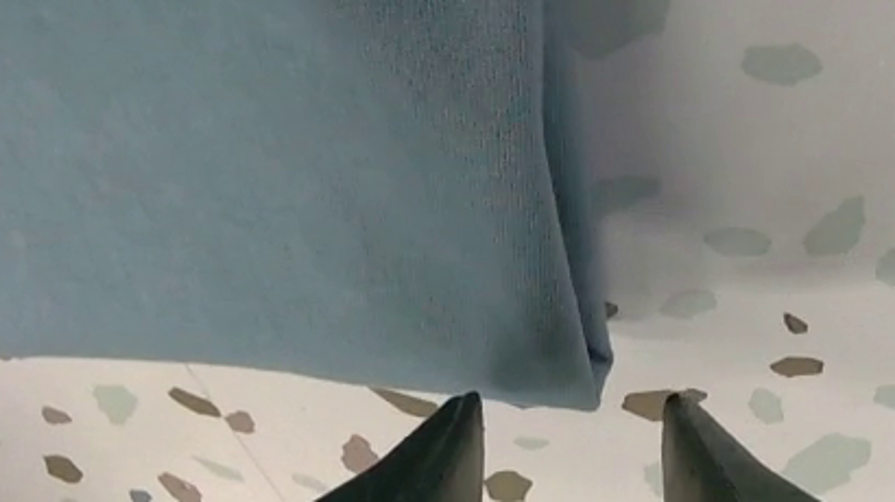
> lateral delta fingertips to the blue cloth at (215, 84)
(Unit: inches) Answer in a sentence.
The left/right gap between the gripper fingers and the blue cloth at (215, 84) measures 2 inches to the left.
